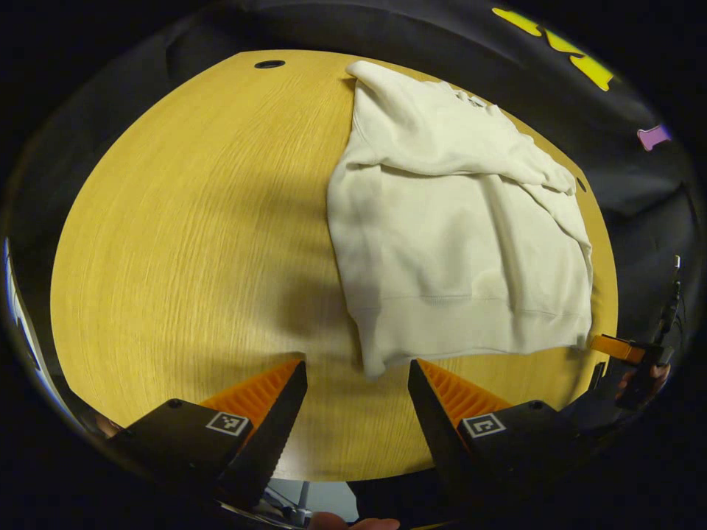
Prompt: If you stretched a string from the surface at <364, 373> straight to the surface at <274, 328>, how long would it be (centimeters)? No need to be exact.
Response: Approximately 7 cm.

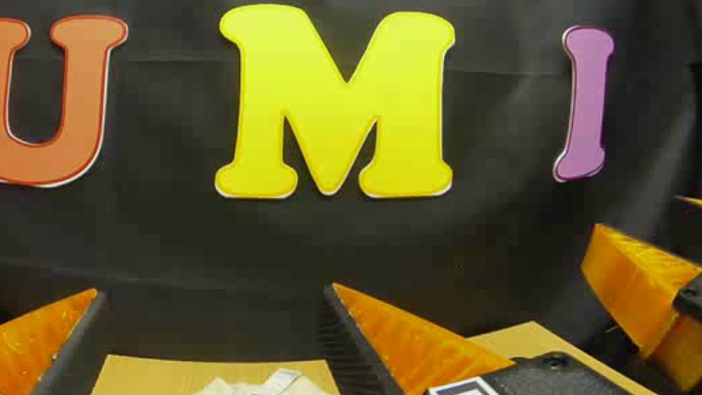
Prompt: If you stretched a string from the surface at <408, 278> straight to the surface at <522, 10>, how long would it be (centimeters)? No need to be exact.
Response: Approximately 54 cm.

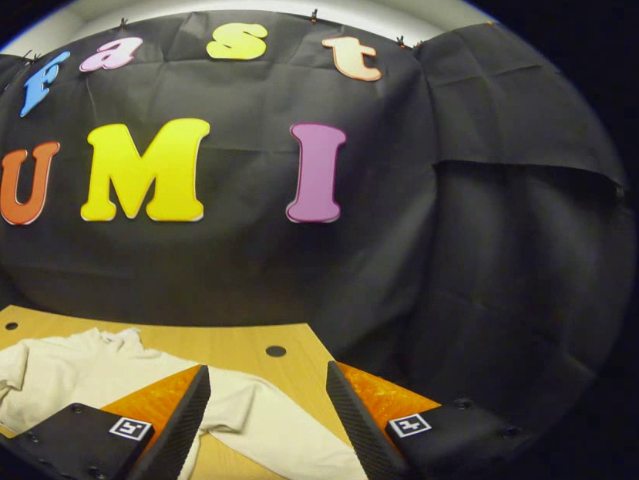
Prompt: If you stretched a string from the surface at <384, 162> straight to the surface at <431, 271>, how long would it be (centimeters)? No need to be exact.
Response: Approximately 41 cm.

